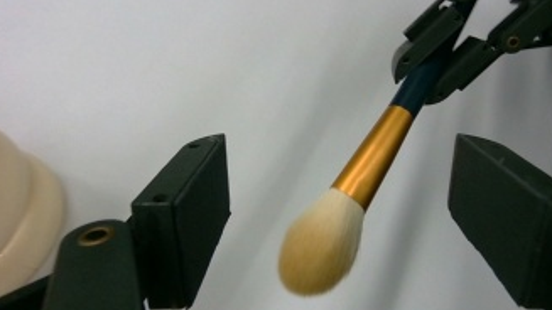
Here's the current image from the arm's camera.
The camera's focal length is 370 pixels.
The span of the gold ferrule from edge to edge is 0.5 in.
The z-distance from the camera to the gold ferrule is 5.1 in.
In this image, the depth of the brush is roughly 4.6 in.
